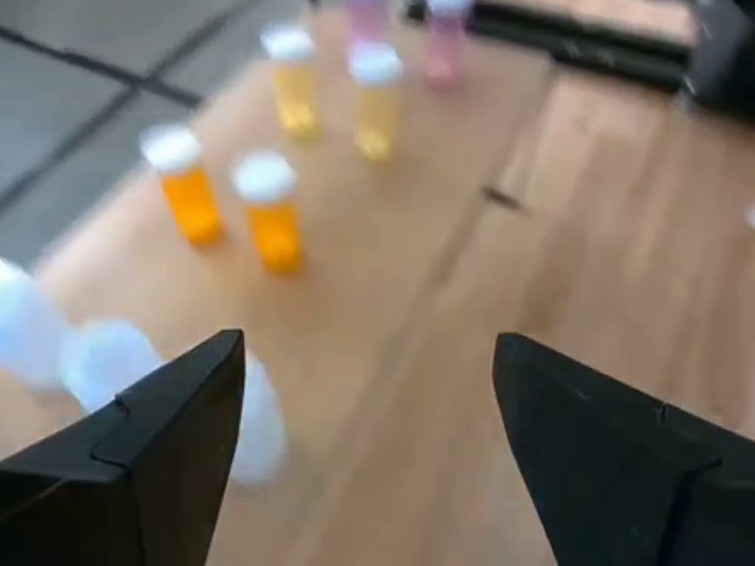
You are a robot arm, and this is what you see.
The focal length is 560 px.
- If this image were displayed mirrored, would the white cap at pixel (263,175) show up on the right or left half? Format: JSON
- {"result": "right"}
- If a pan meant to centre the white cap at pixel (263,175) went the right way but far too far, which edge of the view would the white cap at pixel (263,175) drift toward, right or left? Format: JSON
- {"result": "right"}
